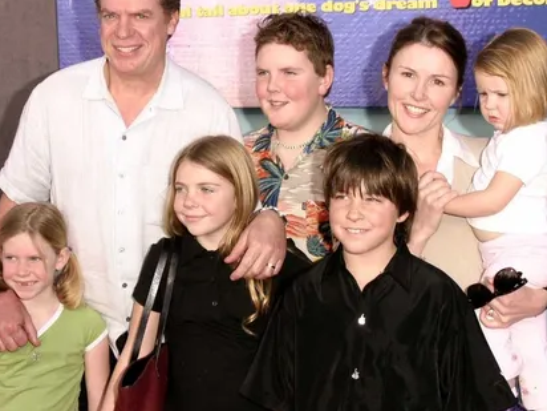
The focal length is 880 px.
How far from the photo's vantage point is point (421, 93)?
205 centimetres

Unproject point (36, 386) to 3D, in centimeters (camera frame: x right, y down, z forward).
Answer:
(-60, 46, 223)

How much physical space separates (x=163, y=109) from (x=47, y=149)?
1.11 feet

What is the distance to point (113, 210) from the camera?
7.60ft

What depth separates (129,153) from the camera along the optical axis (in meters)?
2.31

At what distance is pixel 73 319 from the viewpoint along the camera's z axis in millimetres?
2270

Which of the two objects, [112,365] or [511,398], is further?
[112,365]

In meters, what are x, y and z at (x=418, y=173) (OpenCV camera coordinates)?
(0.35, -0.08, 2.09)

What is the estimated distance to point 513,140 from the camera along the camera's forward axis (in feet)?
6.81

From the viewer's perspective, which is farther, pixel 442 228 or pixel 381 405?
pixel 442 228

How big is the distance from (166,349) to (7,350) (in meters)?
0.43

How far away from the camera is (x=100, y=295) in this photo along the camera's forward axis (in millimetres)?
2354

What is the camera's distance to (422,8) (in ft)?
9.50

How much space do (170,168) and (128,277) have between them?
310mm

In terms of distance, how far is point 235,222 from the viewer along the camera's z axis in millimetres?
2090

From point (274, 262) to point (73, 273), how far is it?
0.62 m

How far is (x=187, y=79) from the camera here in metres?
2.39

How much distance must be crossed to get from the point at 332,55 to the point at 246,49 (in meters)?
0.86

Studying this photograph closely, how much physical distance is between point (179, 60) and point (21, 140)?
0.91 m

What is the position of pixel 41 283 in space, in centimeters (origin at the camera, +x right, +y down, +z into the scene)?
(-59, 20, 225)
